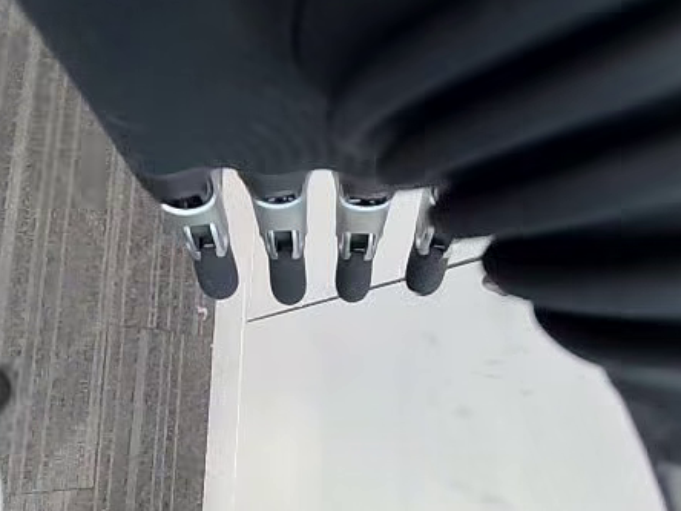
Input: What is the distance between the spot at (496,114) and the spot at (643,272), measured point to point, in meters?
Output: 0.029
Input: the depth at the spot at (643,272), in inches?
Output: 2.5
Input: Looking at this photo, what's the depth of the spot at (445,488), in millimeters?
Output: 324
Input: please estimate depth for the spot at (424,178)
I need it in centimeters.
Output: 7.4
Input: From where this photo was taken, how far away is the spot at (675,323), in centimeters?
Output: 7.2
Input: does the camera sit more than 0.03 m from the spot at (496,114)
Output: Yes.
